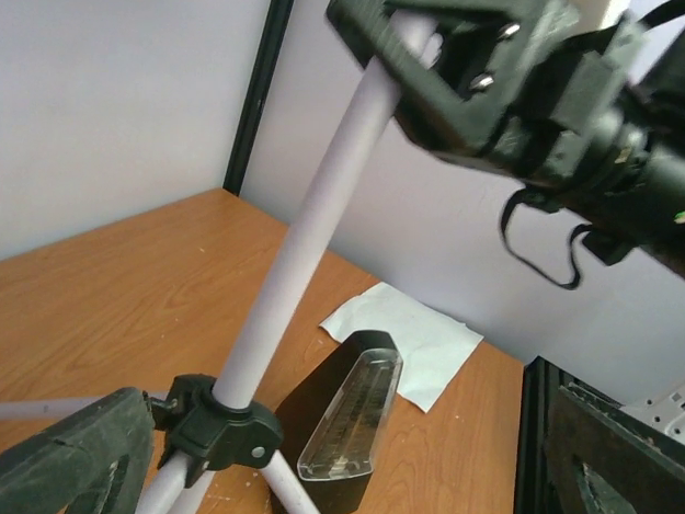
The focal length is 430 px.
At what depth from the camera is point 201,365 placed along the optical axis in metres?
0.524

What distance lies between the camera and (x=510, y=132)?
0.168 m

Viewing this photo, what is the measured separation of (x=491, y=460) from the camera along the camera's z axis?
56.7cm

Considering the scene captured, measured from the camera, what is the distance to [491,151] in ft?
0.556

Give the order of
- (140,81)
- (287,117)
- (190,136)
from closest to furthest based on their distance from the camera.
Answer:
(140,81)
(190,136)
(287,117)

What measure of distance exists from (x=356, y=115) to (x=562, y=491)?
14.5 cm

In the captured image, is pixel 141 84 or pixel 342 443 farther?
pixel 141 84

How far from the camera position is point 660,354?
0.727 meters

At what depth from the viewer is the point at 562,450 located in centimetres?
8.7

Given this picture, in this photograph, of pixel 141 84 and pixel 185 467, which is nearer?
pixel 185 467

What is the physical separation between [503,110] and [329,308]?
0.567m

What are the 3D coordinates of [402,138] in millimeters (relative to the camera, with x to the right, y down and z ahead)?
(109, -215, 779)

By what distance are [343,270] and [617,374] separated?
532 millimetres

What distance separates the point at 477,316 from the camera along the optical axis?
831mm

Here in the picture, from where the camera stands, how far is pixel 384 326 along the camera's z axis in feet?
2.366

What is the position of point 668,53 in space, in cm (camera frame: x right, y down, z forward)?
(15.7, -9.9, 20.6)

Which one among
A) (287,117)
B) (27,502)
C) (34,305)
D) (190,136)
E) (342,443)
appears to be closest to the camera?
(27,502)

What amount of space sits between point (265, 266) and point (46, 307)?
0.324 metres

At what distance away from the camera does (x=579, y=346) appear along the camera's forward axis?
2.549 ft

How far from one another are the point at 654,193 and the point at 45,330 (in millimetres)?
576

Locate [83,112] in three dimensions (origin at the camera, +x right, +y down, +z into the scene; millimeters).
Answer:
(-335, -187, 549)

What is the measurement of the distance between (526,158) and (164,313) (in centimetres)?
51.9

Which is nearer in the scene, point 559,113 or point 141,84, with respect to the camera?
point 559,113
